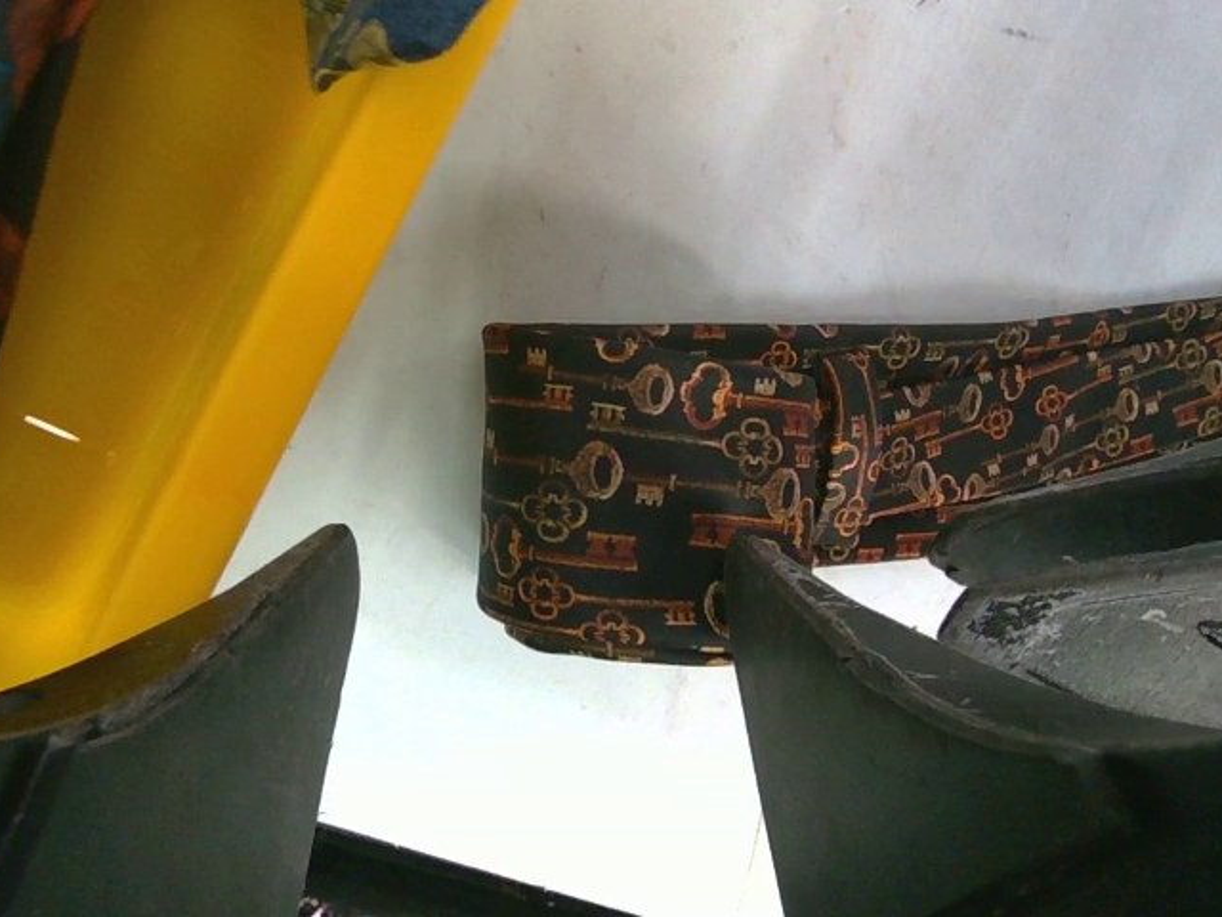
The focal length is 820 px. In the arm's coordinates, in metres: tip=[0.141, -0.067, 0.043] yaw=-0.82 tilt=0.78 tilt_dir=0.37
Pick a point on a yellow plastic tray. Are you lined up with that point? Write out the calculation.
Yellow plastic tray: pixel (233, 180)
Going straight down, the gripper lands at: (520, 547)
Gap right in the image ≈ -0.047 m
Gap up in the image ≈ 0.068 m
Image right, in the arm's axes = (cos(yaw), sin(yaw)) = (cos(-0.82), sin(-0.82)) = (0.682, -0.731)
Image up, in the arm's axes = (-sin(yaw), cos(yaw)) = (0.731, 0.682)
Move = gap right * image right + gap up * image up = -0.047 * (0.682, -0.731) + 0.068 * (0.731, 0.682) = (0.018, 0.081) m
New position = tip + move = (0.141, -0.067) + (0.018, 0.081) = (0.159, 0.014) m
Length of the move = sqrt(0.018^2 + 0.081^2) = 0.083 m
Lined up (within 0.02 m)? 0.083 >= 0.02, so no
